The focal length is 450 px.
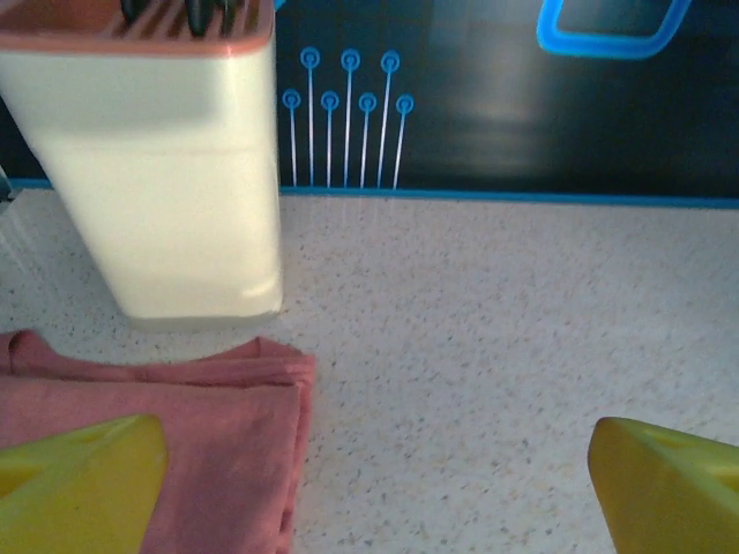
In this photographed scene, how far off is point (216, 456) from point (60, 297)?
20.6 cm

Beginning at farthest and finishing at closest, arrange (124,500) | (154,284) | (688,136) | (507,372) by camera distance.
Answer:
(688,136), (507,372), (154,284), (124,500)

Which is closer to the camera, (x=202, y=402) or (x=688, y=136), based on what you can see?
(x=202, y=402)

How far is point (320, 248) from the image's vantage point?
0.408 meters

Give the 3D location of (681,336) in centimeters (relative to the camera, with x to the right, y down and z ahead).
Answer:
(25.6, 4.9, 36.4)

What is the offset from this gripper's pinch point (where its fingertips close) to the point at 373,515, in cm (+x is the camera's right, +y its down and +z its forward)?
(0.1, 10.0, 15.8)

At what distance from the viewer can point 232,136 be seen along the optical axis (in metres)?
0.230

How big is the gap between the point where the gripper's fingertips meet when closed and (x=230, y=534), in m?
0.165

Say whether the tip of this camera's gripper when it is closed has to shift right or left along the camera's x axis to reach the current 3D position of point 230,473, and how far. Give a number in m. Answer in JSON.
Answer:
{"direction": "left", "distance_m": 0.074}

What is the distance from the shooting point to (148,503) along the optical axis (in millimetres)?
88

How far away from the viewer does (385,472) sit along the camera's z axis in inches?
10.59

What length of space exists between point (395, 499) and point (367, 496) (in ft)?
0.053

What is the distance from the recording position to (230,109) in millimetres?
219

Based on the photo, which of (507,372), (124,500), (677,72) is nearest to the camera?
(124,500)

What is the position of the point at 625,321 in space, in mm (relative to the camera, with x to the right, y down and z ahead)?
(213, 37, 371)

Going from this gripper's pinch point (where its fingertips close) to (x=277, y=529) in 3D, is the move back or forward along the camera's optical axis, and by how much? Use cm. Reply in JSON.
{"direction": "forward", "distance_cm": 12.8}

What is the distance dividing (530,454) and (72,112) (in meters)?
0.315

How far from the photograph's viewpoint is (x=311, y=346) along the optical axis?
0.331 metres

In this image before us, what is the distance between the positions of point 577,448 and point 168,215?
0.292 meters

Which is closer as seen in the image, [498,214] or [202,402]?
[202,402]

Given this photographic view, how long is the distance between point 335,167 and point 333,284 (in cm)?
16.5

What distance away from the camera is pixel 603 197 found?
0.519 metres

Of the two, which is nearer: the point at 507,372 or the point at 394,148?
the point at 507,372

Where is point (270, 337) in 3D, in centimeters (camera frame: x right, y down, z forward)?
(-7.3, 4.5, 33.4)

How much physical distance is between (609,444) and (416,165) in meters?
0.432

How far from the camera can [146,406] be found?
0.255 meters

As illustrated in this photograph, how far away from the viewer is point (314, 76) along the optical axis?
0.418 metres
